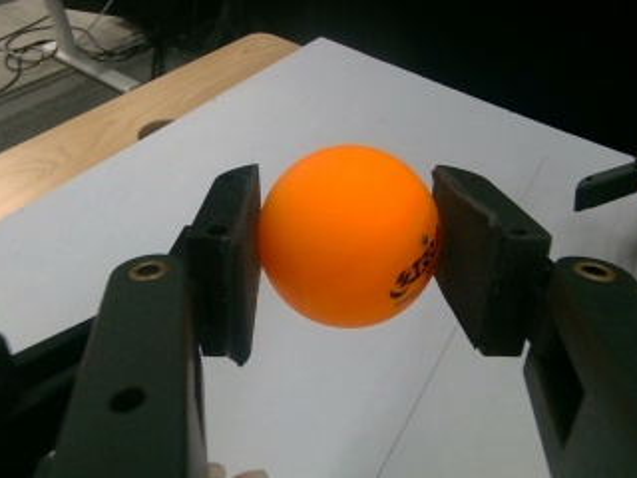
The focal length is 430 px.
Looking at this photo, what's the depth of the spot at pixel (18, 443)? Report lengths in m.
~0.060 metres.
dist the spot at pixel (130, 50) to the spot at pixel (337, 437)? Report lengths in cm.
~208.1 centimetres.
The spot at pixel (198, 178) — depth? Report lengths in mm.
~352 millimetres.
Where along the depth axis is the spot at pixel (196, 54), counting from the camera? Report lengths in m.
~1.819 metres.
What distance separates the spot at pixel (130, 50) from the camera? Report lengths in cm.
~188.9 centimetres.
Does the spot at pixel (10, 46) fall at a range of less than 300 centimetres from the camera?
Yes.
